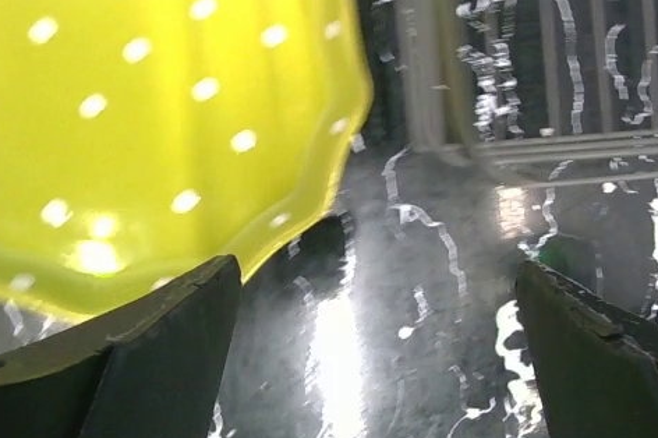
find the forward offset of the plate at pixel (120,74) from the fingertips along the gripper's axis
~9.9 cm
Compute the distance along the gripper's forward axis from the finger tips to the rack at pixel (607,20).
~18.4 cm
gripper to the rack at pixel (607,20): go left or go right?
right
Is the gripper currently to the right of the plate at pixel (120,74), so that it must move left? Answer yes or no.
yes
